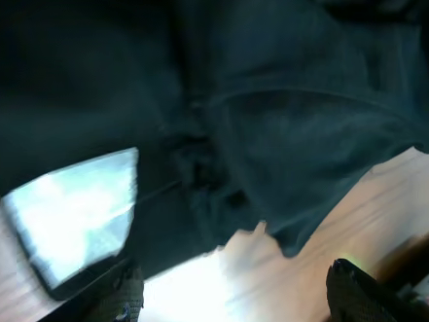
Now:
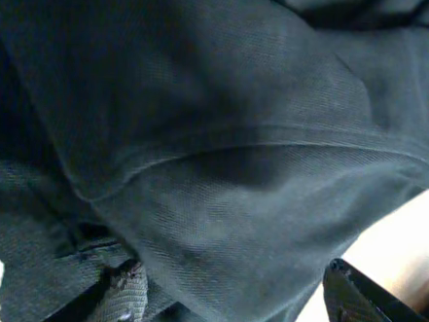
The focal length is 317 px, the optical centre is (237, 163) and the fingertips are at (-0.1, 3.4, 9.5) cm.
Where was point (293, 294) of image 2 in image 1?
[309, 207]
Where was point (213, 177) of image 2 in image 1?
[267, 106]
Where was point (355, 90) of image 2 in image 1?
[358, 61]
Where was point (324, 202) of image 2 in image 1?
[332, 140]
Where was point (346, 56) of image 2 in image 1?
[353, 39]
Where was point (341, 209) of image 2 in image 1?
[344, 149]
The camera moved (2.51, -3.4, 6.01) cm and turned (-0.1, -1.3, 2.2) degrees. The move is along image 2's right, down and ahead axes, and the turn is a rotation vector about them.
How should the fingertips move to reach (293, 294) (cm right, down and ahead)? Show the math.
Match in image 1: (309, 207)
Lens distortion: small
Corrected for the turn = (309, 207) rotated by (0.1, 1.3, -2.2) degrees = (318, 204)
Disparity in y = 204 - 294 = -90 px
Pixels from centre = 204 - 163 = 41 px
Depth = (focal length × move down - pixels from centre × move ahead) / disparity = (317 × (-3.4) - 41 × 6.01) / (-90) = (-1077.8 - 246.41) / (-90) = -1324.21 / (-90) = 14.7 cm
Right of the camera = (x - centre x) × depth / focal length = (293 - 237) × 14.7 / 317 = 2.6 cm
Down from the camera = (y - centre y) × depth / focal length = (294 - 163) × 14.7 / 317 = 6.1 cm
Offset = (right, down, depth) - fingertips = (2.6, 6.1, 14.7) - (-0.1, 3.4, 9.5) = (2.7, 2.7, 5.2) cm
Between the fingers? no
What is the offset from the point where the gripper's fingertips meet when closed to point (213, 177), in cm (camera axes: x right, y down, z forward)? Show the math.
Match in image 1: (267, 106)
Lens distortion: small
Corrected for the turn = (267, 106) rotated by (0.1, 1.3, -2.2) degrees = (272, 104)
Disparity in y = 104 - 177 = -73 px
Pixels from centre = 104 - 163 = -59 px
Depth = (focal length × move down - pixels from centre × move ahead) / disparity = (317 × (-3.4) - (-59) × 6.01) / (-73) = (-1077.8 - (-354.59)) / (-73) = -723.21 / (-73) = 9.9 cm
Right of the camera = (x - centre x) × depth / focal length = (213 - 237) × 9.9 / 317 = -0.7 cm
Down from the camera = (y - centre y) × depth / focal length = (177 - 163) × 9.9 / 317 = 0.4 cm
Offset = (right, down, depth) - fingertips = (-0.7, 0.4, 9.9) - (-0.1, 3.4, 9.5) = (-0.6, -3.0, 0.4) cm
Between the fingers? no
